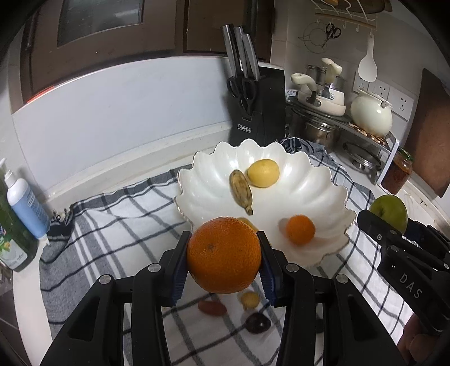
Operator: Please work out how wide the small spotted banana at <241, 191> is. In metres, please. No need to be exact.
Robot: 0.03 m
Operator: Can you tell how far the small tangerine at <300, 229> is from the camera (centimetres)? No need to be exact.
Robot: 22 cm
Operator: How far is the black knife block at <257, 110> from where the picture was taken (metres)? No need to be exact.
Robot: 0.37 m
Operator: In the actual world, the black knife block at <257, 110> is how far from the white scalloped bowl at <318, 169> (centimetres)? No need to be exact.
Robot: 19 cm
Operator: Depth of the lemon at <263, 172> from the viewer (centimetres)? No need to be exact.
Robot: 31 cm
